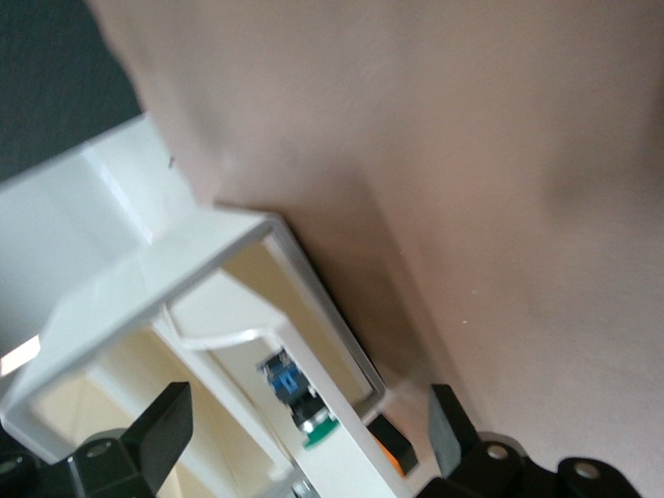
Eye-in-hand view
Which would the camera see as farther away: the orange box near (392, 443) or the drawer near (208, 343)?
The orange box.
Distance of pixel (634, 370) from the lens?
Approx. 6.5 in.
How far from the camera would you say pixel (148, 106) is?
Approx. 25.8 in.
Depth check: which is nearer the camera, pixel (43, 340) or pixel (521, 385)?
Pixel (521, 385).
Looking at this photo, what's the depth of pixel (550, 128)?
Approx. 5.2 in.
